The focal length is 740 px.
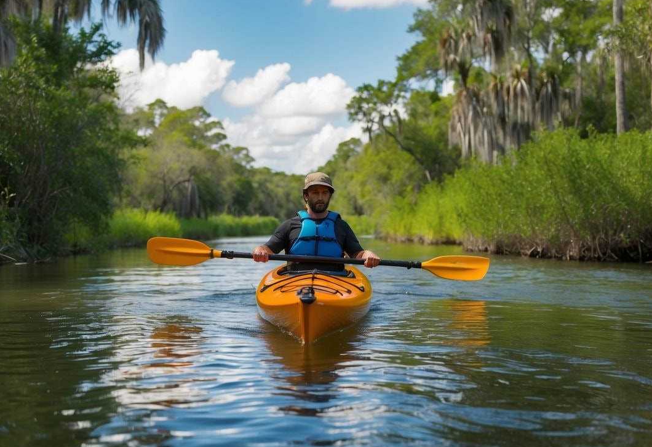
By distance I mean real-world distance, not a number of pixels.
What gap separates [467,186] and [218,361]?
1954 centimetres

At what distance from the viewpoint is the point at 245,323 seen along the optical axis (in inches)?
307

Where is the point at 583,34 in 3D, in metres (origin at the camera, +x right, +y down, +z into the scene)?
(11.17, -8.22, 32.45)

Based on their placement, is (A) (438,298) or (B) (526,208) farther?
(B) (526,208)

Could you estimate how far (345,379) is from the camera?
491 centimetres

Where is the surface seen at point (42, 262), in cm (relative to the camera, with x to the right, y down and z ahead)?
(-689, 96, 1793)

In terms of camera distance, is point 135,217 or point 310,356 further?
point 135,217

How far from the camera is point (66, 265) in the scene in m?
17.3

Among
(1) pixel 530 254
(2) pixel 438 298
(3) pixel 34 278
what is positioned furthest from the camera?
(1) pixel 530 254

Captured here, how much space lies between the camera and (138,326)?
7527 millimetres

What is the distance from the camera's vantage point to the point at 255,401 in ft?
14.1

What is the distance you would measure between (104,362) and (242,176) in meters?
69.9

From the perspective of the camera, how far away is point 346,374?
16.7 ft

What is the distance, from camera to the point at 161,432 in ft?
12.0

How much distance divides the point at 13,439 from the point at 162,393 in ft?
3.54

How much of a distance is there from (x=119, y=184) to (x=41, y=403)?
17.6 metres

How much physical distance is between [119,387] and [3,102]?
14646 millimetres

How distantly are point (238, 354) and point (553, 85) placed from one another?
24.9 metres

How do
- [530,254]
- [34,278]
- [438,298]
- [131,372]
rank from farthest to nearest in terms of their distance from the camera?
[530,254]
[34,278]
[438,298]
[131,372]

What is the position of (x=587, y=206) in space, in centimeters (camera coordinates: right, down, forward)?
(567, -37, 1624)

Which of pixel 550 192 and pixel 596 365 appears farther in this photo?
pixel 550 192

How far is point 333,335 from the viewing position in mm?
6900

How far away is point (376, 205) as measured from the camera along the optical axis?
43.8 meters
